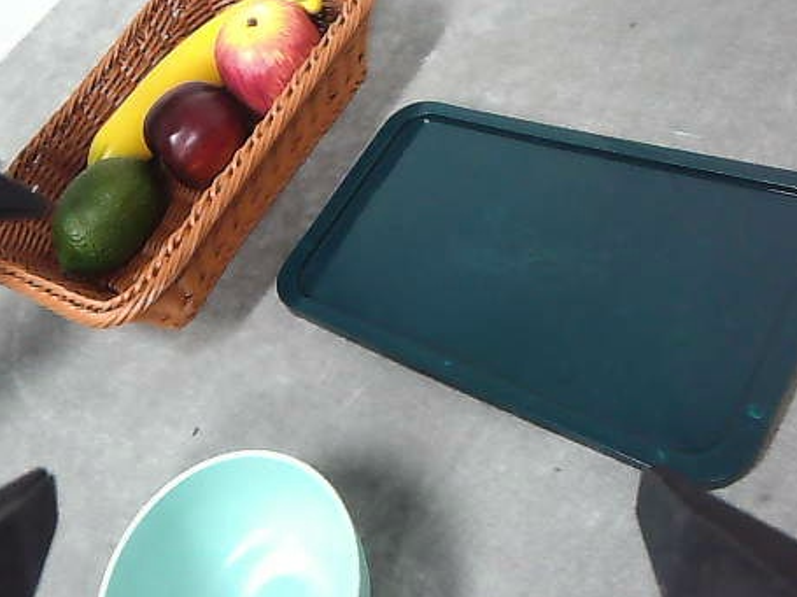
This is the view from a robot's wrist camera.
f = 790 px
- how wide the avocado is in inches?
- 2.6 in
